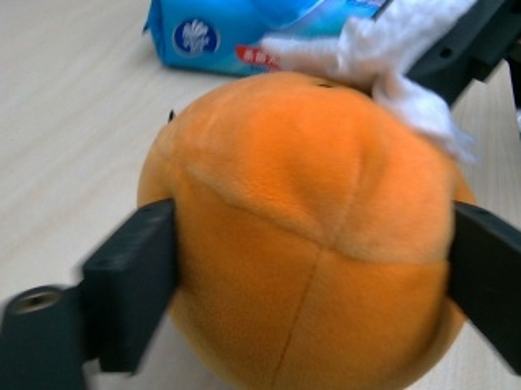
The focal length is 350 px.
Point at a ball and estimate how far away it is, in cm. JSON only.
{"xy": [315, 213], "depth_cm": 7.0}
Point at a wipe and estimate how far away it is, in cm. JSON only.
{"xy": [394, 56], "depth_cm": 8.6}
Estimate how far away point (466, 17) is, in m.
0.087
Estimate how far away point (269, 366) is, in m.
0.075
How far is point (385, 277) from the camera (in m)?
0.071
